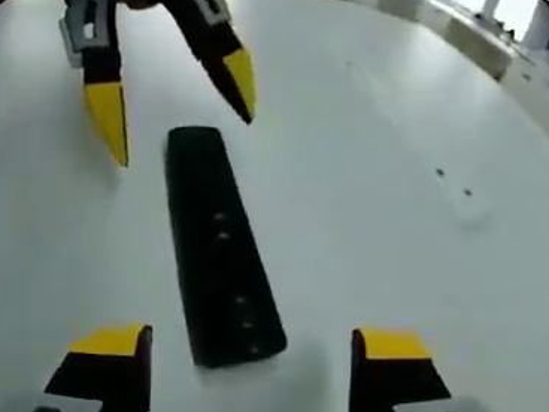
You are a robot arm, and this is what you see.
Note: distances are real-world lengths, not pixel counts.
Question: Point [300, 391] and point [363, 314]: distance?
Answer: ~2.2 inches.

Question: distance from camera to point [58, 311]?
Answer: ~4.8 inches.

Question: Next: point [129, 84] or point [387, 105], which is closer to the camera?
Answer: Point [129, 84].

